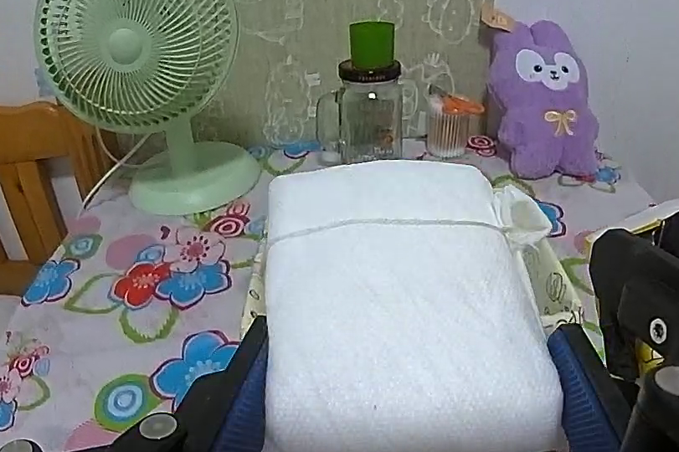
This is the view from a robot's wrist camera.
[request] Tallying items from right to left across the image, does the green fan get tallied before the purple plush? Answer in JSON.
[reply] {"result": "no"}
[request] If the right half of the photo were blacked out, could you still see the purple plush? Answer in JSON.
[reply] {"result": "no"}
[request] Swinging the camera right or left: which one points it more at the green fan? Answer in JSON.
[reply] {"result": "left"}
